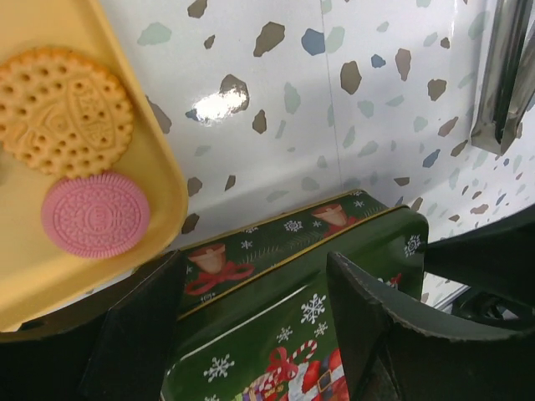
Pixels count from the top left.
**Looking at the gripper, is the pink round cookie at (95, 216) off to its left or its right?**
left

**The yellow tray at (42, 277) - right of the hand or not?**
no

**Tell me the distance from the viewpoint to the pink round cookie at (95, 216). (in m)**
~0.15 m

